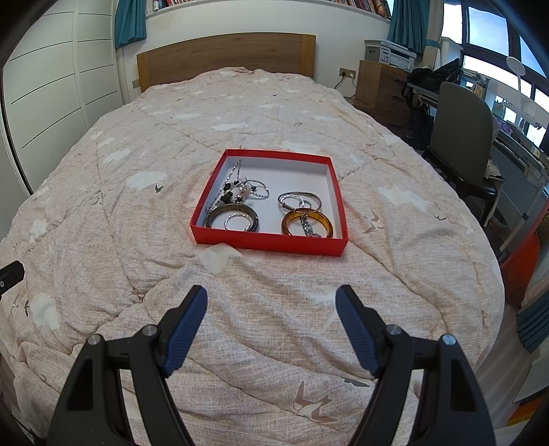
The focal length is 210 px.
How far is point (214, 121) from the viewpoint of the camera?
639 mm

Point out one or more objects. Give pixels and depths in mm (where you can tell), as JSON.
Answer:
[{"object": "dark bangle", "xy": [213, 216]}, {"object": "wooden dresser", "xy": [381, 89], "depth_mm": 1237}, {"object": "grey chair", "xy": [459, 126]}, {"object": "amber bangle", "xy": [290, 220]}, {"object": "shallow red box", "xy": [270, 245], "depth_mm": 263}, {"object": "small silver ring", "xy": [236, 221]}]

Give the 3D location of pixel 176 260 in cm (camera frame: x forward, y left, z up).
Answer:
(25.3, 12.3, -3.8)

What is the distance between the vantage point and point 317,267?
256 millimetres

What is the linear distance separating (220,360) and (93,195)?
1.480 ft

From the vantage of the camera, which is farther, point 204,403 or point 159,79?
point 159,79

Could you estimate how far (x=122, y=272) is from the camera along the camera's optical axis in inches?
9.54

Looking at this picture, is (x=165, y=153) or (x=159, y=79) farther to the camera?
(x=159, y=79)

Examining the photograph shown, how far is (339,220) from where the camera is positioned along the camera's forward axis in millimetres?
294

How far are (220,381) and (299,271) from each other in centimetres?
15.5

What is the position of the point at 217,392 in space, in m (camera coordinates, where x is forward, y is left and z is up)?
(0.154, 0.051, -0.154)

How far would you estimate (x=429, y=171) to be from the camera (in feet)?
1.396

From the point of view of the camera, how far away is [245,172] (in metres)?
0.392

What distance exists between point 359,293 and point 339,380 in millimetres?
104

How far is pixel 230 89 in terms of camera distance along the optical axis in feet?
3.323

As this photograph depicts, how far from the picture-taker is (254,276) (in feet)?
0.772

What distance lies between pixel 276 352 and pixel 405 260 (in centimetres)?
21.3
